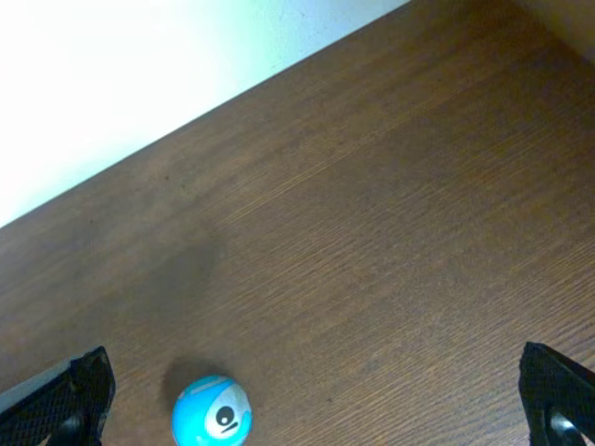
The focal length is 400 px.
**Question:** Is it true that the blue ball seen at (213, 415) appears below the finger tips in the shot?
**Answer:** Yes.

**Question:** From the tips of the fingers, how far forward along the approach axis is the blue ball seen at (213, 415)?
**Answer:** ~5.0 inches.

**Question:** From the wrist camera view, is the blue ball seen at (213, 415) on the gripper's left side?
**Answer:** Yes.

